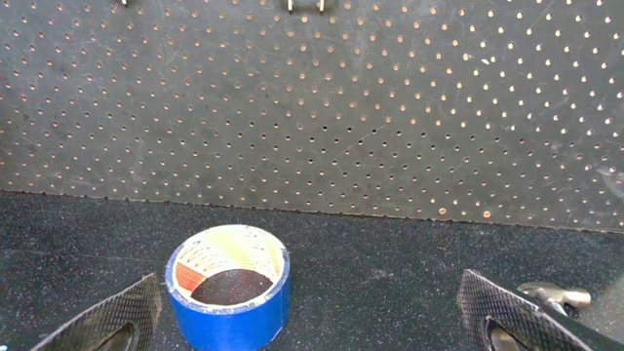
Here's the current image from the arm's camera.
1. How far is the spot at pixel x=309, y=45 to the spot at pixel x=320, y=87? Give it in centimeters. Round it. Spell it out.
Four centimetres.
2. Guess how far the spot at pixel x=380, y=39 is from the lens. Give it in centimeters. Round it. Spell it out.
Thirty centimetres.
3. Let me check the distance from the spot at pixel x=477, y=56 to the spot at pixel x=193, y=315. Give it in centimeters. Round it. Spell it out.
Thirty-three centimetres.
4. So which is further, the spot at pixel x=193, y=315 or the spot at pixel x=477, y=56?
The spot at pixel x=477, y=56.
5. Depth estimate for the spot at pixel x=295, y=202, please. Give it in centimeters. Round it. Spell it out.
Thirty-eight centimetres.
6. Checking: how far is the spot at pixel x=600, y=137 from my camera right now? Give it in centimeters. Round it. Spell it out.
Thirty-three centimetres.
7. Are the camera and the spot at pixel x=320, y=87 separated by more than 15 centimetres?
Yep.
8. What's the camera depth reading for the spot at pixel x=309, y=45? Give it in centimeters. Round it. Spell it out.
Thirty centimetres.
